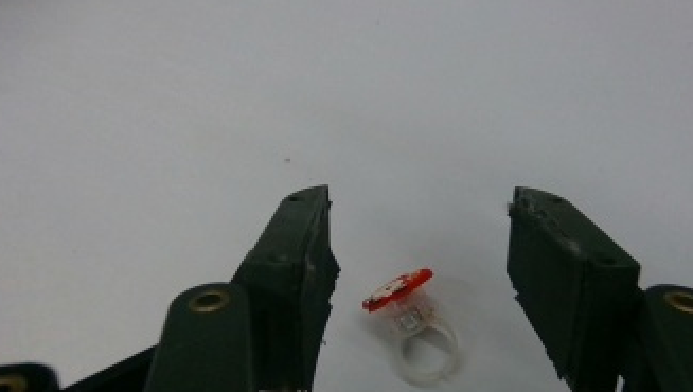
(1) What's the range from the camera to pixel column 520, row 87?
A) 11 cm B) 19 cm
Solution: B
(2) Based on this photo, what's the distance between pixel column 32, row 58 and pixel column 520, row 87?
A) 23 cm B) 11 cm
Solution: A
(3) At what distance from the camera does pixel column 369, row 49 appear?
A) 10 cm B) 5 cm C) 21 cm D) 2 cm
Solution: C
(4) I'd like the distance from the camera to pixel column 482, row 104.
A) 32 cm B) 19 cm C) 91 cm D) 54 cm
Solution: B
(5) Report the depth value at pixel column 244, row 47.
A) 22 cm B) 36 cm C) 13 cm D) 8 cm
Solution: A
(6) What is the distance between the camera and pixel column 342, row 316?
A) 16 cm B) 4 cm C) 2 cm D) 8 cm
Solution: A
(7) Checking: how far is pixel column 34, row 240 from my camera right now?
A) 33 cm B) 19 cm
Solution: B
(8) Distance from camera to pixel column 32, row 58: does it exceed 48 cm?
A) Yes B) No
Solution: B
